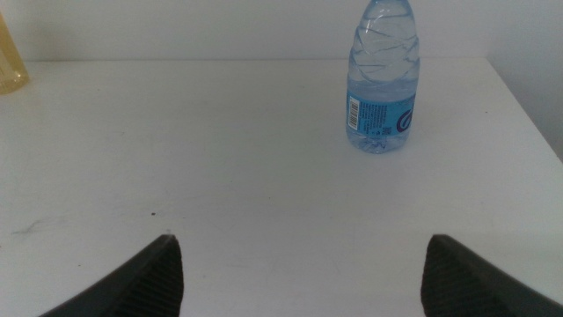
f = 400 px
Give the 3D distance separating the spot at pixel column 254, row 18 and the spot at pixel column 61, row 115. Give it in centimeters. 29.6 cm
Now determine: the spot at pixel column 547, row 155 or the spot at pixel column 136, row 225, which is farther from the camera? the spot at pixel column 547, row 155
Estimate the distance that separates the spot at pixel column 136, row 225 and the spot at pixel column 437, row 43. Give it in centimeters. 48.3 cm
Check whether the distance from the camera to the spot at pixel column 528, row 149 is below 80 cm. yes
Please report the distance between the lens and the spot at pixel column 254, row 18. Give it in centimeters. 59.3 cm
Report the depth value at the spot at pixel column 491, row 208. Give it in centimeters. 34.1 cm
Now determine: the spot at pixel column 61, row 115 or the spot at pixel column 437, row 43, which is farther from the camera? the spot at pixel column 437, row 43
